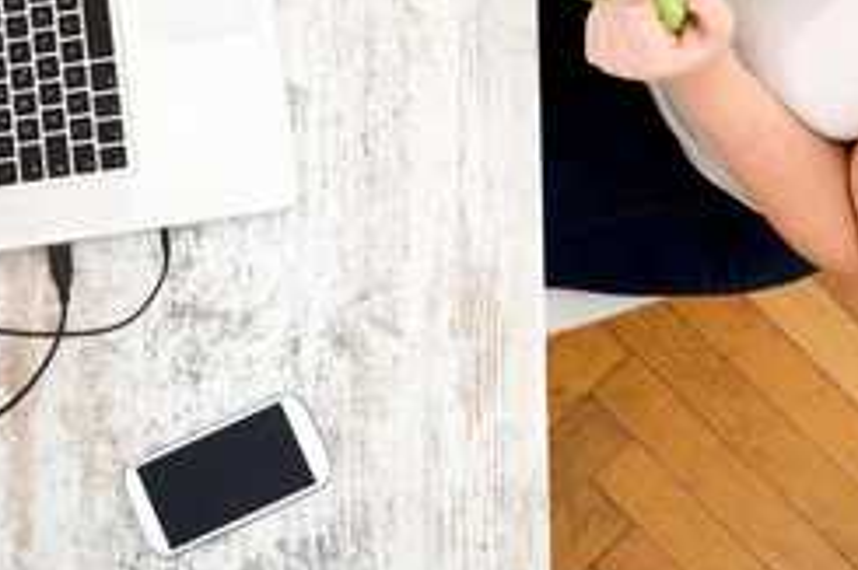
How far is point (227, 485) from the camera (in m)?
1.147
